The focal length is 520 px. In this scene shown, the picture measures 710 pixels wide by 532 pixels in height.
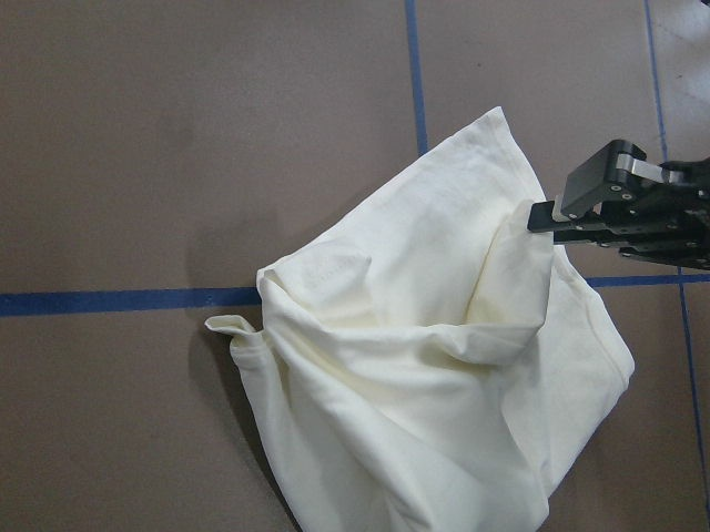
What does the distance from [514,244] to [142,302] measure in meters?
0.258

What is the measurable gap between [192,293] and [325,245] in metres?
0.079

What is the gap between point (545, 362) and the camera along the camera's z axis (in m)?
0.419

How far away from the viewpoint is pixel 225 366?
27.5 centimetres

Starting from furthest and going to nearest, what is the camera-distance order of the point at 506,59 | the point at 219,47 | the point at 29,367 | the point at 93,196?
the point at 506,59 > the point at 219,47 > the point at 93,196 > the point at 29,367

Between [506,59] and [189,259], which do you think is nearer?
[189,259]

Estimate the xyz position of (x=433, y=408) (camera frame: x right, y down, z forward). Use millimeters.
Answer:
(49, 88, 326)

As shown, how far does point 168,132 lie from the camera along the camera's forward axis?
27.2cm

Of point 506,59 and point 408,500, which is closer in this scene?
point 408,500

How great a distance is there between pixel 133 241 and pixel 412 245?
0.577 ft

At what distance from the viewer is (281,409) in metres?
0.273

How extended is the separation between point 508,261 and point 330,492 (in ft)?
0.661

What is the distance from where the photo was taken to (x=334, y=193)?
328mm

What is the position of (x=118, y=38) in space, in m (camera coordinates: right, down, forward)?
(-0.121, -0.118, 0.263)

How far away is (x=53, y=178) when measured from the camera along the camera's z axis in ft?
0.784

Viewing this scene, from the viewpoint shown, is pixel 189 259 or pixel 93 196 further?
pixel 189 259

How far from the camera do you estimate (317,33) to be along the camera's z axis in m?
0.337

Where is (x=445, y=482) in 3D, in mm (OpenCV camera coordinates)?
(53, 127, 306)

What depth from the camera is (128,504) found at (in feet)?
0.784

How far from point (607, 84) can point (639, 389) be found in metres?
0.320

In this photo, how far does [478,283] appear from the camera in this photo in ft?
1.246

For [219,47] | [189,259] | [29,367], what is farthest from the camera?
[219,47]

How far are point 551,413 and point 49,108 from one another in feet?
1.302
